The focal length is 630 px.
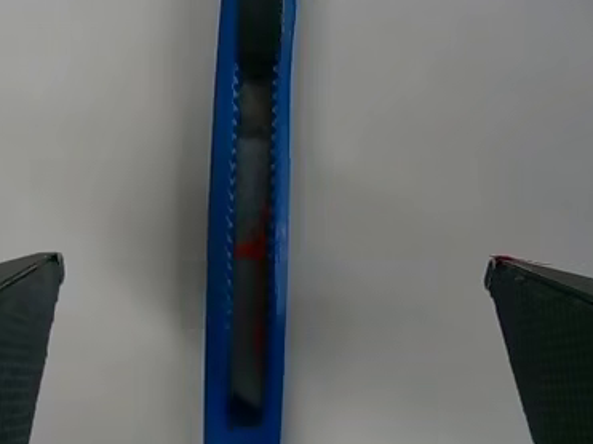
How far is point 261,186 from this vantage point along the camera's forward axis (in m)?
0.124

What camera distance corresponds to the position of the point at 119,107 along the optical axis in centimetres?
13.2

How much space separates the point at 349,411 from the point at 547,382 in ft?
0.136

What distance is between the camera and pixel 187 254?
127 millimetres

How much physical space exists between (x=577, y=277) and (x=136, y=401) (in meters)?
0.079

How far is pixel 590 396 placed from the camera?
0.256 feet

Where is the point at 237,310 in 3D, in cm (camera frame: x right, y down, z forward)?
(-1.1, 1.7, 11.9)

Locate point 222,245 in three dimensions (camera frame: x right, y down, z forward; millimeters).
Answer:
(-14, 5, 122)

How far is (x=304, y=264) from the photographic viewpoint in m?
0.127

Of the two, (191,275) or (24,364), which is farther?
(191,275)

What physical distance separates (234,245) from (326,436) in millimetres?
40

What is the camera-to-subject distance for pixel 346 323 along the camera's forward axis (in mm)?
124

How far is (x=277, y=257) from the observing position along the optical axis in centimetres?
12.2

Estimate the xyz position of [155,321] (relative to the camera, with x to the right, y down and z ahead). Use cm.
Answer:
(-2.8, 2.0, 12.3)

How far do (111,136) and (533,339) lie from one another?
8.9cm

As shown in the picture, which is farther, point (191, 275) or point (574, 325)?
point (191, 275)

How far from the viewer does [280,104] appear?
0.127m

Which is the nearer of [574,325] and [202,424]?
[574,325]

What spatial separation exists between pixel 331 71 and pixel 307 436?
7.5 cm

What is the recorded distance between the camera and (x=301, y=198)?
0.130 m
